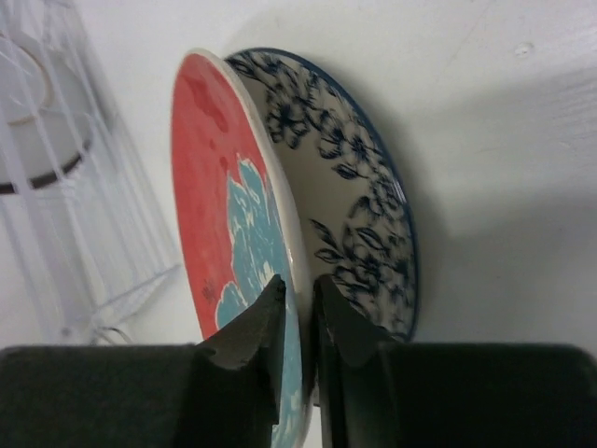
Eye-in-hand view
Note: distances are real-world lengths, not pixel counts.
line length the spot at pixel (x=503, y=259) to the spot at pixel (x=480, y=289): 17 millimetres
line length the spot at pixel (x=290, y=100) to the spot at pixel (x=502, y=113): 95 millimetres
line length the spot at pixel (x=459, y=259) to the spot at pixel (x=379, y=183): 48 millimetres
